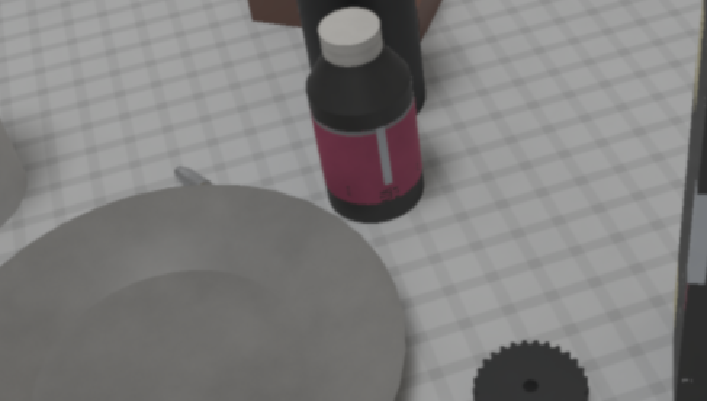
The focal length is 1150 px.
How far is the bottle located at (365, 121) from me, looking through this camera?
57.0 cm
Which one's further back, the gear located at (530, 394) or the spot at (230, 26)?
The spot at (230, 26)
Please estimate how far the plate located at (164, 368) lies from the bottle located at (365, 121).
15.4 cm
